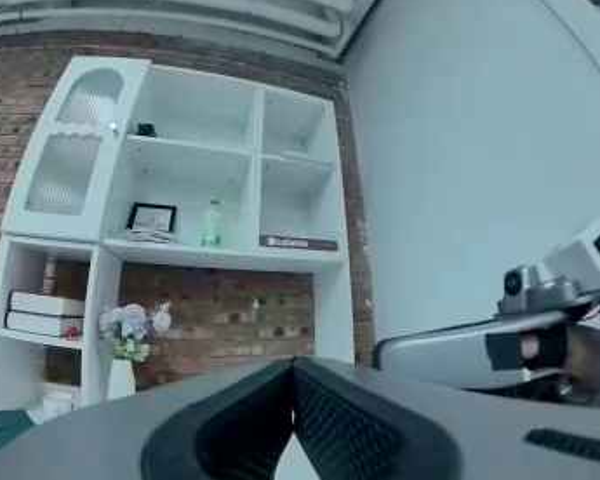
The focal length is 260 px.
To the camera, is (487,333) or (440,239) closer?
(487,333)

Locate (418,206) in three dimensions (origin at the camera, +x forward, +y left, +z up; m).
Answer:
(1.001, -0.475, 0.135)

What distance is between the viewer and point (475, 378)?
108 mm

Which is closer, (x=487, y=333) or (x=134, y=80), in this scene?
(x=487, y=333)

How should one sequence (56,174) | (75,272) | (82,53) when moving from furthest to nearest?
(82,53)
(75,272)
(56,174)

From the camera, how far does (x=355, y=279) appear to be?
1162mm

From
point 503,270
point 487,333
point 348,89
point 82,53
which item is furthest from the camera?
point 348,89

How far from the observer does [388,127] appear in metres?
1.18

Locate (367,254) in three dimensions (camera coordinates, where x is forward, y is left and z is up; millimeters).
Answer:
(1230, -323, -71)

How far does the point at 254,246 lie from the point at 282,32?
1314mm

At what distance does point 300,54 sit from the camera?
4.776ft

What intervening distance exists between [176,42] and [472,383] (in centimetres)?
175.7

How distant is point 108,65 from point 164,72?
7.79 inches

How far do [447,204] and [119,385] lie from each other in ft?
3.79

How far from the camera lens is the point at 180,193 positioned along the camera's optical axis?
35.65 inches

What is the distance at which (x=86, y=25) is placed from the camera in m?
0.97

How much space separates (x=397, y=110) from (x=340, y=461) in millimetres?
1327

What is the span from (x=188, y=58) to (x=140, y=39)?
33.2 centimetres

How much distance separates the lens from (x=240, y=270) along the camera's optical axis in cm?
98.7

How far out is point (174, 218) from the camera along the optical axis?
34.48 inches

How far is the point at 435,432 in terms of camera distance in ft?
0.16

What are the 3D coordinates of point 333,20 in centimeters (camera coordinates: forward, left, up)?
(120.2, -19.7, 122.9)
